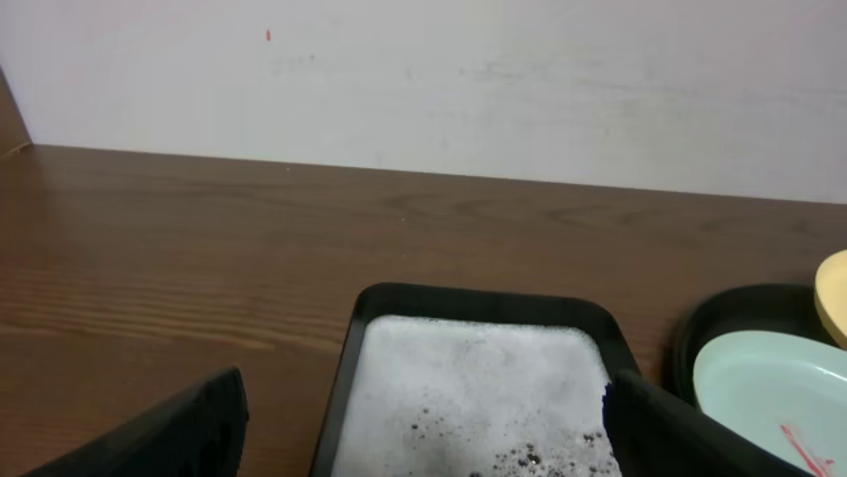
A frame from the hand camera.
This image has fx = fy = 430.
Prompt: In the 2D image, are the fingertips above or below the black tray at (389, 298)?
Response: Below.

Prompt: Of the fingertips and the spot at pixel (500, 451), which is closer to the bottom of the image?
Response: The spot at pixel (500, 451).

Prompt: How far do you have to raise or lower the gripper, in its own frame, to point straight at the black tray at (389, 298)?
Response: Down: 0.110 m.

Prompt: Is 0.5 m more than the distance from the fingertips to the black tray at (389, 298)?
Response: Yes.

